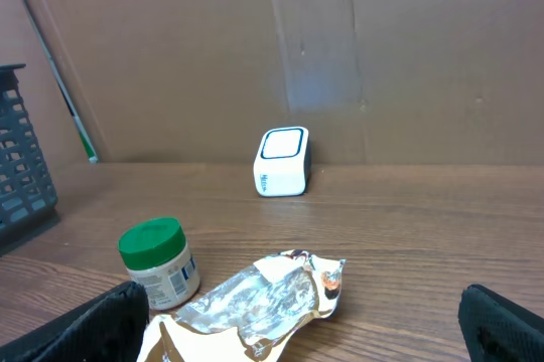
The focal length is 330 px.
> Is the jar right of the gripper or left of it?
left
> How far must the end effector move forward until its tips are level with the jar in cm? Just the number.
20.0
